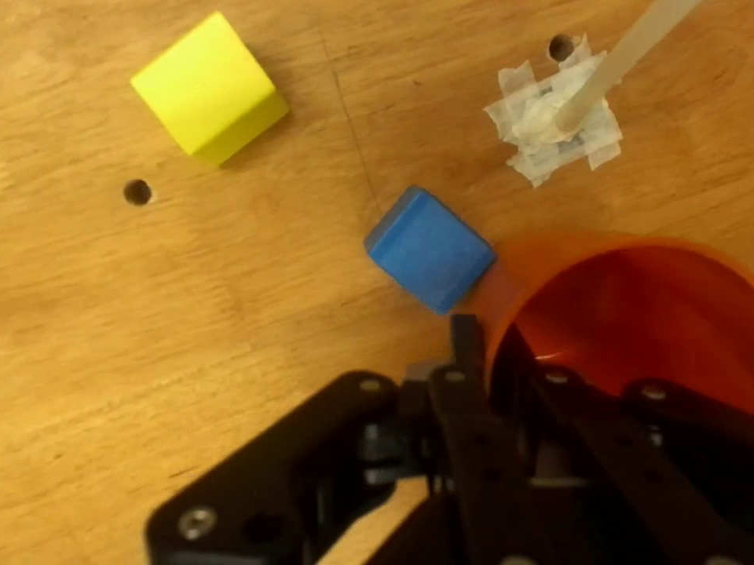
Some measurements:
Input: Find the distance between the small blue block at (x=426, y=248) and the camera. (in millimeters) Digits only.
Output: 187
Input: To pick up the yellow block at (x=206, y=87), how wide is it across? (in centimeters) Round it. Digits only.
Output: 3
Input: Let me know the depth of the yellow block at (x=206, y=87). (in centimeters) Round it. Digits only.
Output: 17
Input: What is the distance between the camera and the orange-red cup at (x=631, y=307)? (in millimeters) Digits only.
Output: 211
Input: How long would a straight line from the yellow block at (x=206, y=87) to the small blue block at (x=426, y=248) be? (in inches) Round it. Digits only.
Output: 3
